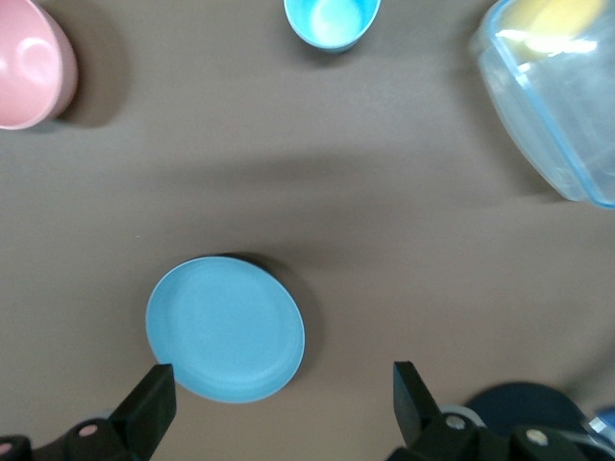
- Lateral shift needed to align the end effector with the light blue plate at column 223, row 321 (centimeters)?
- 9.7 centimeters to the left
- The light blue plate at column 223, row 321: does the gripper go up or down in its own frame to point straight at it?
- down
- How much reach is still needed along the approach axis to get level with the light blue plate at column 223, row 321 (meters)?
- 0.305 meters
